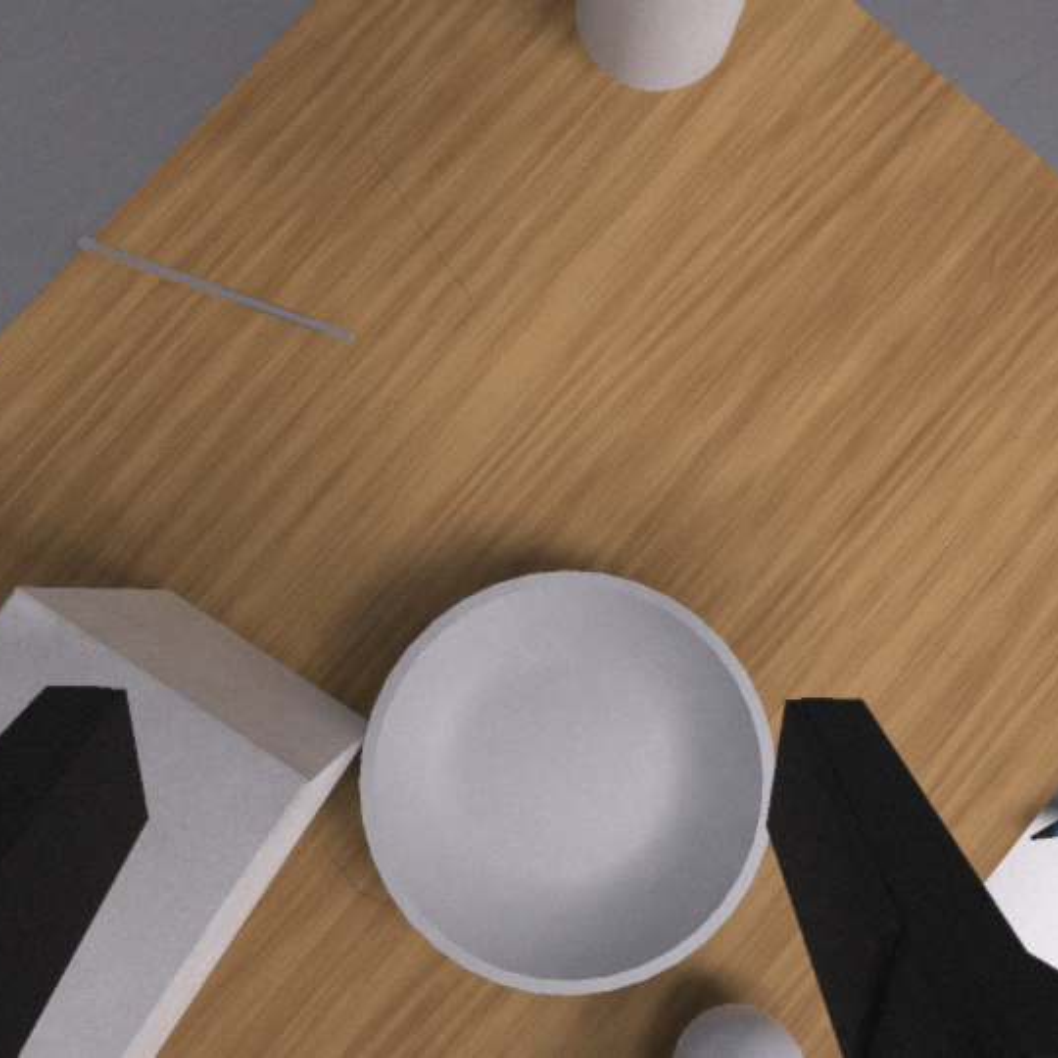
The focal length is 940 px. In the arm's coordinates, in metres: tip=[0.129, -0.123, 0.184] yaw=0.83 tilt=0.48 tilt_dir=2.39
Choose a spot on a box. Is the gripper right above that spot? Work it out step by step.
Box: pixel (200, 784)
Spot straight below the gripper: (485, 686)
Offset right in the image ≈ -0.044 m
Offset up in the image ≈ -0.011 m
Image right, in the arm's axes = (cos(yaw), sin(yaw)) = (cos(0.83), sin(0.83)) = (0.675, 0.738)
Image up, in the arm's axes = (-sin(yaw), cos(yaw)) = (-0.738, 0.675)
Move = offset right × image right + offset up × image up = -0.044 × (0.675, 0.738) + (-0.011) × (-0.738, 0.675) = (-0.022, -0.040) m
Goal = tip + move = (0.129, -0.123) + (-0.022, -0.040) = (0.107, -0.163) m
Length of the move = √((-0.022)² + (-0.040)²) = 0.046 m
Lined up (within 0.02 m)? 0.046 ≥ 0.02, so no
